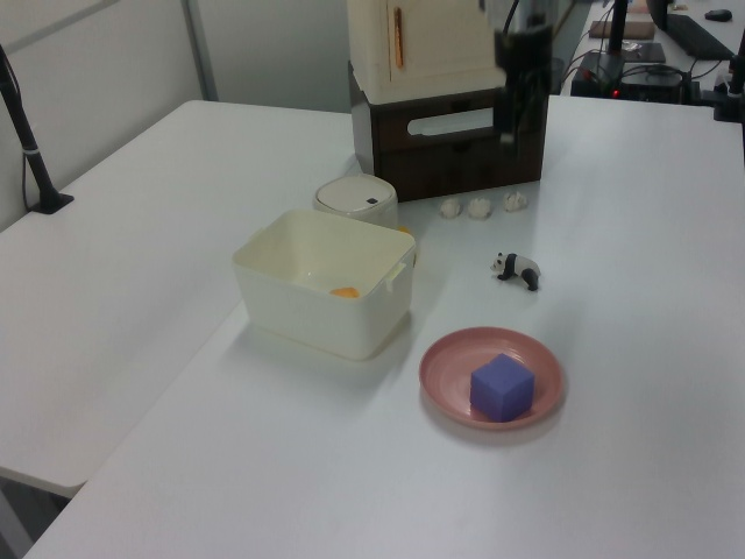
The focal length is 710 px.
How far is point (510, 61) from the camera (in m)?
0.914
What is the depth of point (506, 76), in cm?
93.0
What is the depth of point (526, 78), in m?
0.944
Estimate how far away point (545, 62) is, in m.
0.918
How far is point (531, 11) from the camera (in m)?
0.866
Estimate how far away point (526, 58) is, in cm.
90.6
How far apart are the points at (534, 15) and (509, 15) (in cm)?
3.1
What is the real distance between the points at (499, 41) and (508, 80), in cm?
5.1
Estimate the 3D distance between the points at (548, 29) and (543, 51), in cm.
3.0
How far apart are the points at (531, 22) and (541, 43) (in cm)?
3.8
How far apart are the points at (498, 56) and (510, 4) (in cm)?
7.5
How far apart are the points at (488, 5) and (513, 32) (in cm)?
4.7
